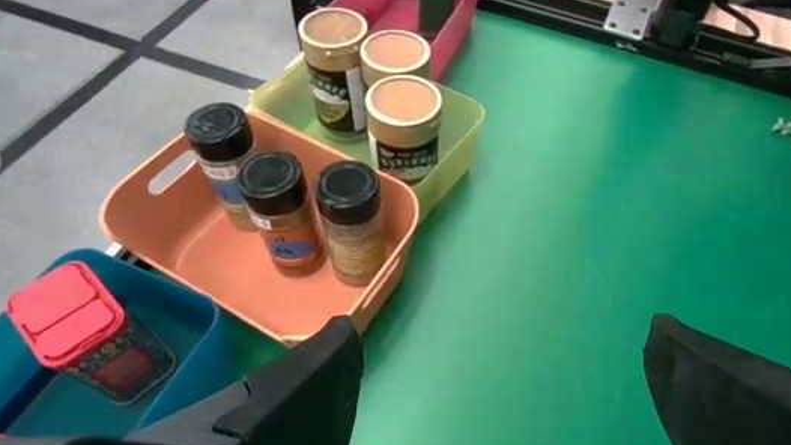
**Question:** If an object sitting exactly at the photo's centre swapped places with the orange tray seen at (170, 224), which way would that object move, right or left?
**Answer:** Left

**Question:** Scanning the photo from its left edge to its right, does the centre come after or before the blue tray seen at (33, 402)?
**Answer:** After

